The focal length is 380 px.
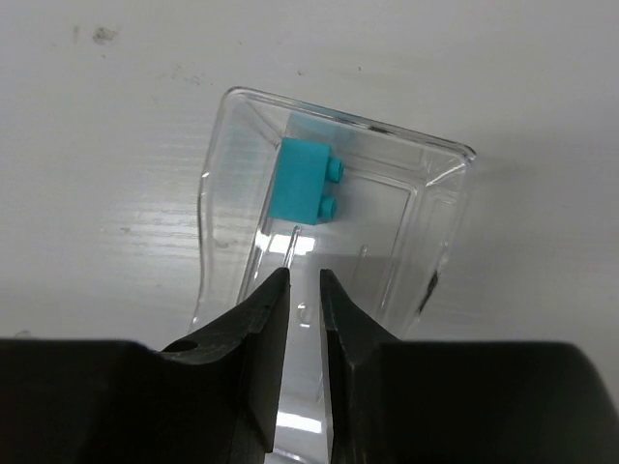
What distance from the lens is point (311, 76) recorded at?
6.97 inches

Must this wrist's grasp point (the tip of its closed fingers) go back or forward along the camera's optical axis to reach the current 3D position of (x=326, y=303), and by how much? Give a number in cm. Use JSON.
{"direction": "back", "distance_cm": 4.4}

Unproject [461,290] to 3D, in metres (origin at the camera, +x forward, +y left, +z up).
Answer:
(0.172, -0.065, -0.028)

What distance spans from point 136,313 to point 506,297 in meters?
0.178

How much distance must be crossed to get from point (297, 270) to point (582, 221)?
12.9 cm

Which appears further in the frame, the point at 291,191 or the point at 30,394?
the point at 291,191

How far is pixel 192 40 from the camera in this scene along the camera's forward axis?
0.183 metres

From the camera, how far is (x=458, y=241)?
0.171m

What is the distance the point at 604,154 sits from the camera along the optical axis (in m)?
0.163

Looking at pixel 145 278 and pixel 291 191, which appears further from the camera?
pixel 145 278

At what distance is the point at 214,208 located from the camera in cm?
18.5

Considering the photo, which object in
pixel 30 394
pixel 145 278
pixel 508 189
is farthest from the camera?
pixel 145 278

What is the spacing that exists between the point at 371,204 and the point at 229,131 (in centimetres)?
7.6

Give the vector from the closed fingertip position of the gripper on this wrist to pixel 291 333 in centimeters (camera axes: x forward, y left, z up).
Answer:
(3.3, 0.7, -3.1)

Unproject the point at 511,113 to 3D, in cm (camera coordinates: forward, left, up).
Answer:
(16.7, -8.6, 5.1)

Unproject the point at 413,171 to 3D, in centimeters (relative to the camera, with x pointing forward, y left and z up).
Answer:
(17.3, -4.3, 2.6)

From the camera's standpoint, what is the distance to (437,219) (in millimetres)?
172

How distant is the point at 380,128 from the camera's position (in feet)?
0.569

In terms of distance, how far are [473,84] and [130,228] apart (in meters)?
0.178

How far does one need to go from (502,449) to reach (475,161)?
6.24 inches

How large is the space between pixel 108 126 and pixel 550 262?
0.221m

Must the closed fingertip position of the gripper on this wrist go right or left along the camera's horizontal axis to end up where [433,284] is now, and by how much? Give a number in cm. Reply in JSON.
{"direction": "right", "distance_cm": 5.9}

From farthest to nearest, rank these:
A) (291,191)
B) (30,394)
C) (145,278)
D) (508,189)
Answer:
(145,278)
(508,189)
(291,191)
(30,394)

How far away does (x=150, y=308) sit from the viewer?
190mm

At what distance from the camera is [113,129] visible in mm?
190

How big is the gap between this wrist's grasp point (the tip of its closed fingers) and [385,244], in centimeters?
4.7

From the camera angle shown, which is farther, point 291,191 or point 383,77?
point 383,77
